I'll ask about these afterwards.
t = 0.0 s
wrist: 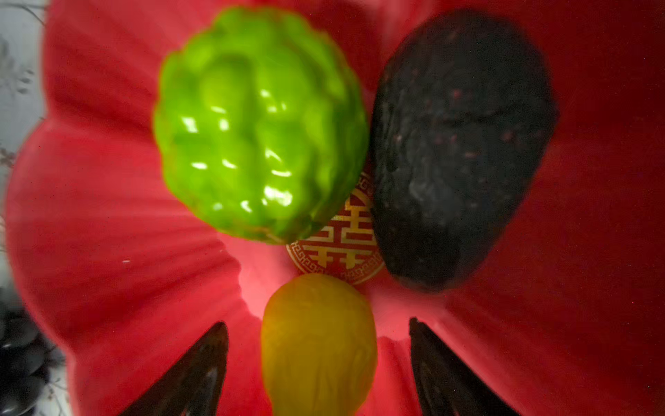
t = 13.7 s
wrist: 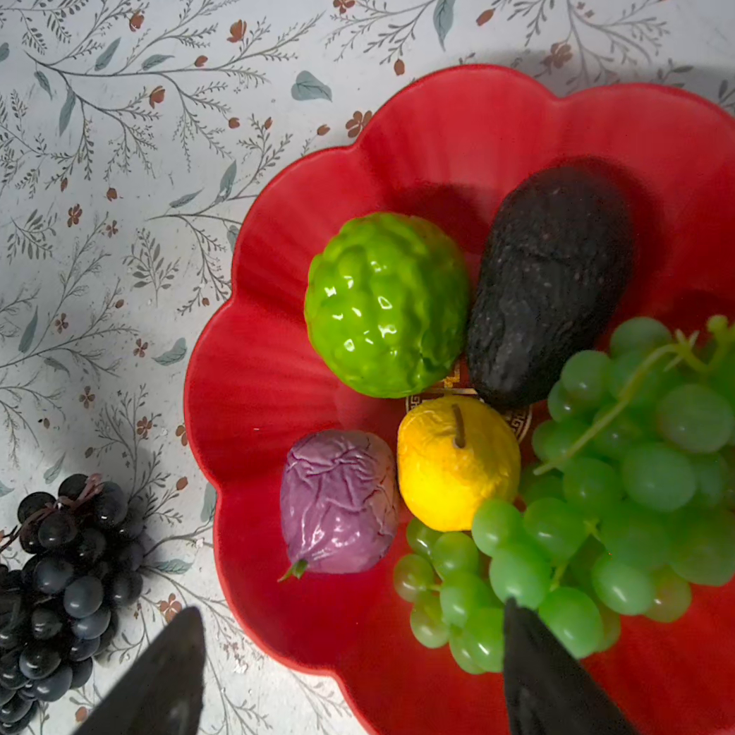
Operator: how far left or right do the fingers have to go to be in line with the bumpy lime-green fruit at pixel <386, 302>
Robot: right 1.3 centimetres
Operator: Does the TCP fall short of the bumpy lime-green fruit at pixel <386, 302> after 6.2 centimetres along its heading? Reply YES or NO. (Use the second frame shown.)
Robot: YES
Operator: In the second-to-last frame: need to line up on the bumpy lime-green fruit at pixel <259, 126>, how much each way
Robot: left 1.3 centimetres, up 7.8 centimetres
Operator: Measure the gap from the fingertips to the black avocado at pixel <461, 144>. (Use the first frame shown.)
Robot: about 8.3 centimetres
